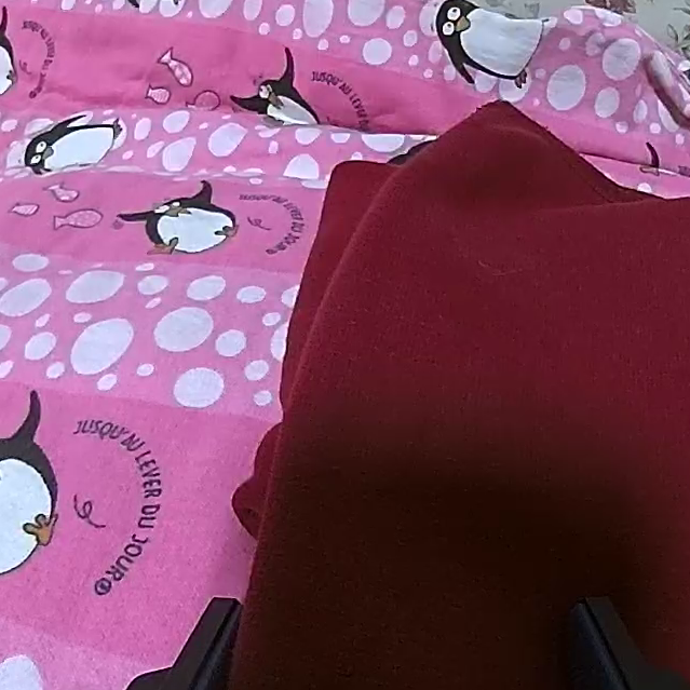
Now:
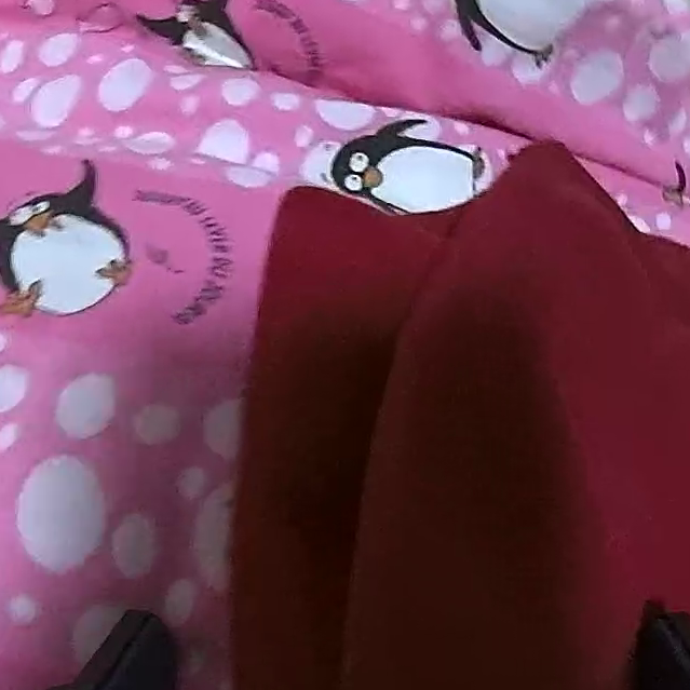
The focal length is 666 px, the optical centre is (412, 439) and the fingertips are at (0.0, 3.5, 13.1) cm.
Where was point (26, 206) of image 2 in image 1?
[164, 205]
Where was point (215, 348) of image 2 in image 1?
[292, 264]
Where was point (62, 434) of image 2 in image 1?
[191, 299]
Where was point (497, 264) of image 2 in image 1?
[435, 173]
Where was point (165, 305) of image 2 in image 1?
[260, 244]
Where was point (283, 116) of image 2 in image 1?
[340, 147]
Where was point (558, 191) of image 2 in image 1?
[497, 128]
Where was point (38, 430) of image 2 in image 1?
[175, 297]
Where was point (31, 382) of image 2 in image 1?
[172, 280]
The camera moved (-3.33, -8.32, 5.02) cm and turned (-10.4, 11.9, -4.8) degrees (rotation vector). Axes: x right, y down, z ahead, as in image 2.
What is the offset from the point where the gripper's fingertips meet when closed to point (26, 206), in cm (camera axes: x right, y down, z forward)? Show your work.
Same point in image 1: (164, 205)
Lens distortion: noticeable, but triangulation still works here
With the camera's turn undone = (164, 205) rotated by (10.4, -11.9, 4.8) degrees = (-13, -11)
Shift in y = -11 - 206 = -217 px
Pixels from centre = -11 - 439 = -450 px
Depth = (focal length * move down - pixels from centre * move ahead) / shift = (666 * (-8.32) - (-450) * 5.02) / (-217) = (-5541.12 - (-2259)) / (-217) = -3282.12 / (-217) = 15.1 cm
Right of the camera ~ -10.5 cm
Down from the camera ~ -6.3 cm
From the fingertips = (right, down, depth) - fingertips = (-10.5, -6.3, 15.1) - (0.0, 3.5, 13.1) = (-10.5, -9.8, 2.0) cm
Between the fingers? no
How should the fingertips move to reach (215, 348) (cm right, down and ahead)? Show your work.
Same point in image 1: (292, 264)
Lens distortion: small
With the camera's turn undone = (292, 264) rotated by (10.4, -11.9, 4.8) degrees = (150, 93)
Shift in y = 93 - 348 = -255 px
Pixels from centre = 93 - 439 = -346 px
Depth = (focal length * move down - pixels from centre * move ahead) / shift = (666 * (-8.32) - (-346) * 5.02) / (-255) = (-5541.12 - (-1736.92)) / (-255) = -3804.2 / (-255) = 14.9 cm
Right of the camera ~ -4.6 cm
Down from the camera ~ -2.1 cm
From the fingertips = (right, down, depth) - fingertips = (-4.6, -2.1, 14.9) - (0.0, 3.5, 13.1) = (-4.6, -5.6, 1.8) cm
Between the fingers? no
